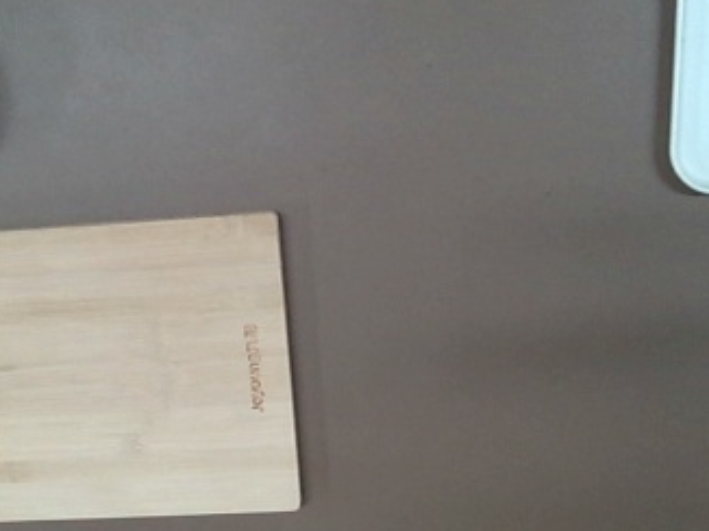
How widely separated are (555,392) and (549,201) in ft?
0.49

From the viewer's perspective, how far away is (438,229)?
0.64 m

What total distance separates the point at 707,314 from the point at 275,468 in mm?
354

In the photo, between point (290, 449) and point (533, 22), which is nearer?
point (533, 22)

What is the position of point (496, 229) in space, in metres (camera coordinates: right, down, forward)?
(0.106, -0.026, 0.643)

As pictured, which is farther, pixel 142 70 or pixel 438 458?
pixel 438 458

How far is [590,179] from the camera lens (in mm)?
637

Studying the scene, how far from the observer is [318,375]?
26.01 inches

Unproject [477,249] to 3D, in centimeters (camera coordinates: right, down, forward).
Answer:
(9.2, -1.2, 64.5)

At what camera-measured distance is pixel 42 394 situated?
0.65 metres

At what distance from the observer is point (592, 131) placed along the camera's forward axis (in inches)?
24.84

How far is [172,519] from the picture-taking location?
2.237ft

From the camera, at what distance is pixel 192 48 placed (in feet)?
2.03

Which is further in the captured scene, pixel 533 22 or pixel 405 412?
pixel 405 412

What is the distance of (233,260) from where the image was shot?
2.082ft

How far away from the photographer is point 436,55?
24.48 inches

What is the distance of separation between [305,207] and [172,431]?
0.677ft

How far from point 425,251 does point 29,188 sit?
30.7 centimetres

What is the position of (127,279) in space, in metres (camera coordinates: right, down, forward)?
(-0.174, 0.011, 0.637)

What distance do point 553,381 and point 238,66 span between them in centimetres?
34.0

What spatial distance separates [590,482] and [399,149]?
30.5 centimetres
